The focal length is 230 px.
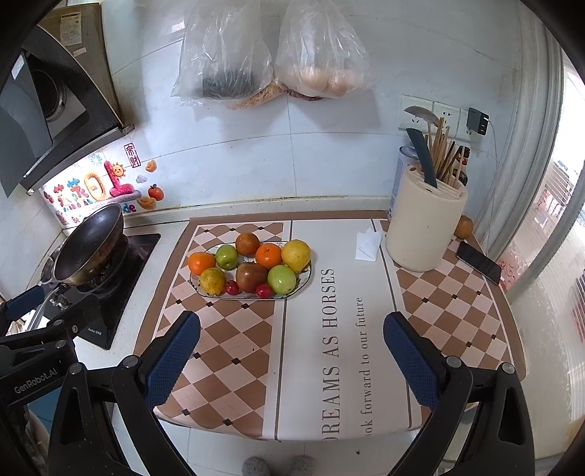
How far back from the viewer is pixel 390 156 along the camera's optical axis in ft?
1.68

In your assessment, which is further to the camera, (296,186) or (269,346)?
(296,186)

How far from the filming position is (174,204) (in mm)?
649

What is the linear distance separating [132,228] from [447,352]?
1.01 metres

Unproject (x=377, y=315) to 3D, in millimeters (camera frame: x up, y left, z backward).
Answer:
(-131, -170, -408)

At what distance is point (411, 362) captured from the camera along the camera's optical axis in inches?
3.14

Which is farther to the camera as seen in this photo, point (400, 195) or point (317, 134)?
point (317, 134)

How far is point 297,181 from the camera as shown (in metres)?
0.59

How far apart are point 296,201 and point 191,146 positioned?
0.33 meters

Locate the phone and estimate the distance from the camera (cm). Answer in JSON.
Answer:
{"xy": [478, 262], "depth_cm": 44.8}

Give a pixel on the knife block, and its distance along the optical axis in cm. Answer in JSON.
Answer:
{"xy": [426, 227], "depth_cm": 38.3}

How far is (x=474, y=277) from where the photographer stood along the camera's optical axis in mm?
429

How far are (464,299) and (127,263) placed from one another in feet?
3.01

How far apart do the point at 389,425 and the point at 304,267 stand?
14.08 inches

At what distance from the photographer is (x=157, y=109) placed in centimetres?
41.7

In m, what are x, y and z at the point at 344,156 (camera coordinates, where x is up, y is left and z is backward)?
(0.232, -0.135, -0.525)

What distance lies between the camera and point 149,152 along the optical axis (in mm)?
507

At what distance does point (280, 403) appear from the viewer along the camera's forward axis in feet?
1.02
